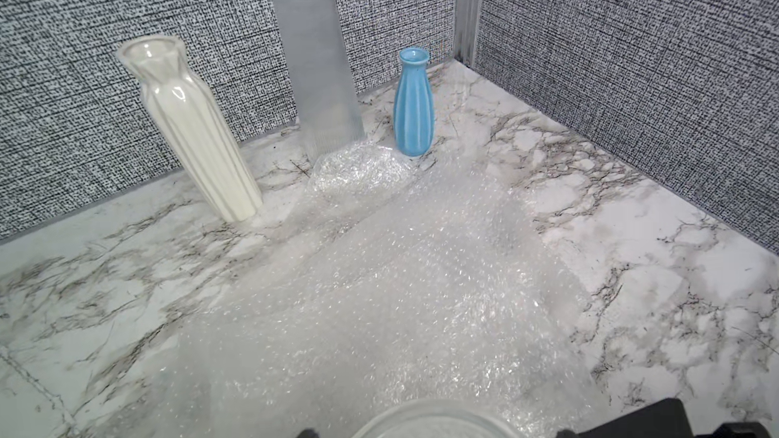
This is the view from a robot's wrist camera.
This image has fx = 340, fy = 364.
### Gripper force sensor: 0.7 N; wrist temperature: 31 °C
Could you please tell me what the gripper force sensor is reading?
The gripper force sensor is reading 0.7 N.

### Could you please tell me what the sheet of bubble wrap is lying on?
A marble-patterned surface

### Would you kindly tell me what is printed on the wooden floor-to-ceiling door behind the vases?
There is no wooden door behind the vases; there are grey, woven-looking panels instead.

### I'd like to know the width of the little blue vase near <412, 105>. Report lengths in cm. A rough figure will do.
The real-world width of the little blue vase near <412, 105> is close to 5 centimeters.

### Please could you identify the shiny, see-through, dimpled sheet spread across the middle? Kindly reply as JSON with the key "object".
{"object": "bubble wrap"}

